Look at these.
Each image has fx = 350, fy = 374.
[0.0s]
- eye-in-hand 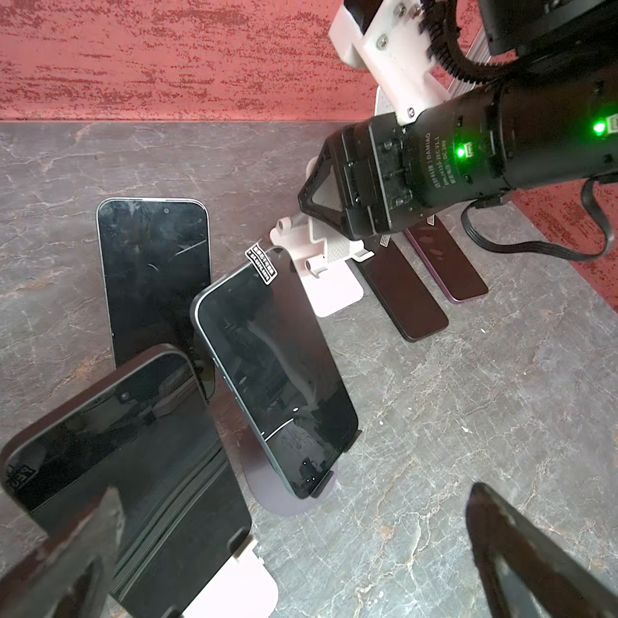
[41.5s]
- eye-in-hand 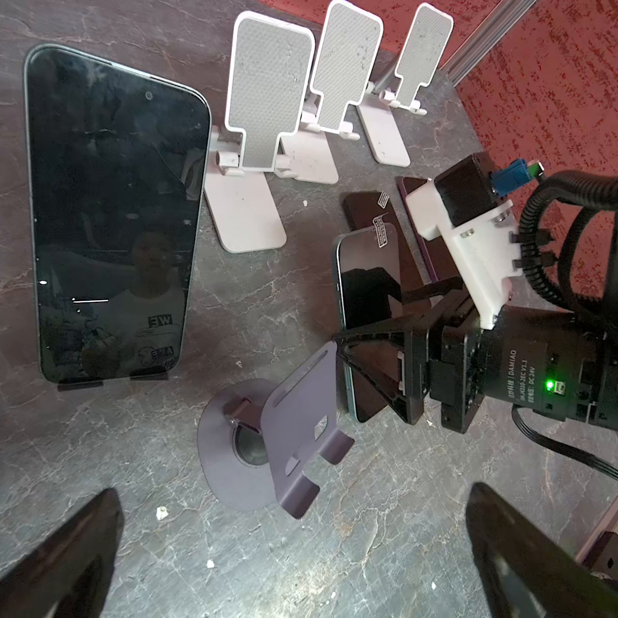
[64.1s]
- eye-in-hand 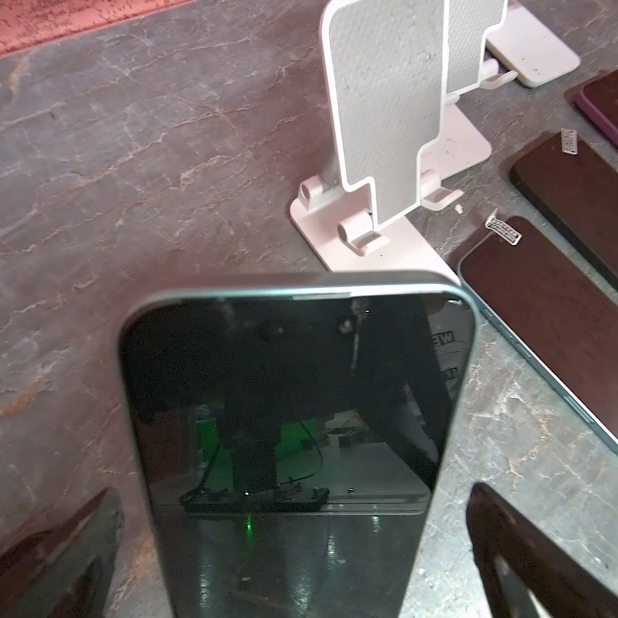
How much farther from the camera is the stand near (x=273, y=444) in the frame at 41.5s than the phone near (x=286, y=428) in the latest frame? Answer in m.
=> 0.097
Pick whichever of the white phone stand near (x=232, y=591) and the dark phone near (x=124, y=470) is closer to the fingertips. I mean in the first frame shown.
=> dark phone
